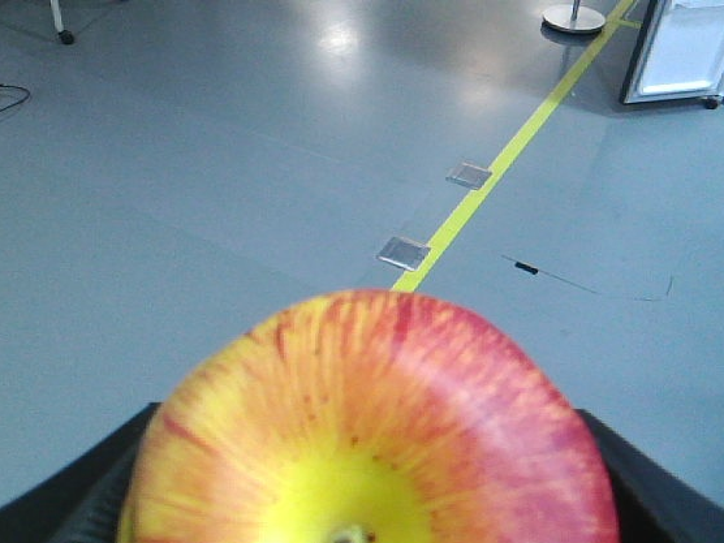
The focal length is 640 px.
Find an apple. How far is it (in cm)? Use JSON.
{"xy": [374, 470], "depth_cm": 8.8}
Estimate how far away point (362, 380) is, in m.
0.09
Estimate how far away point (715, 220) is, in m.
1.93
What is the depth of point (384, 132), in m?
2.27
